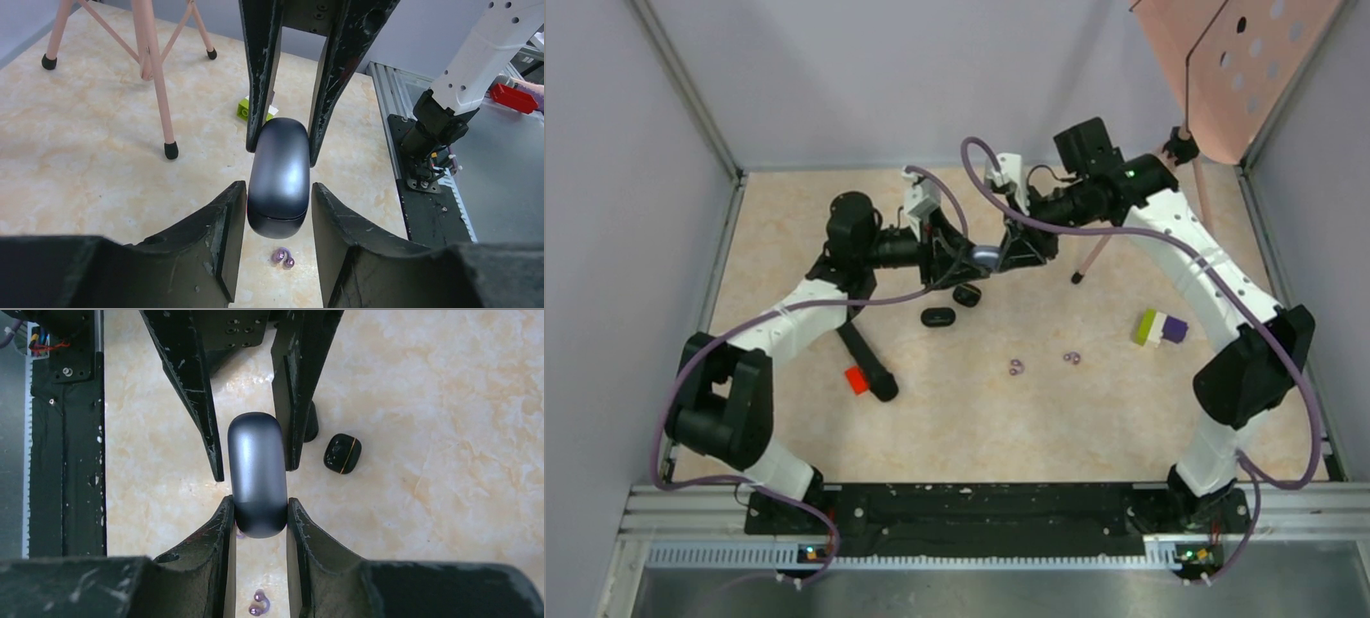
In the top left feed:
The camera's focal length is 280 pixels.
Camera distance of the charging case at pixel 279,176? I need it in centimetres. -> Approx. 12 cm
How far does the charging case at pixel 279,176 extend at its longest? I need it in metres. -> Approx. 0.06 m
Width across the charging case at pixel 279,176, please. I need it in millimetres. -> Approx. 26 mm
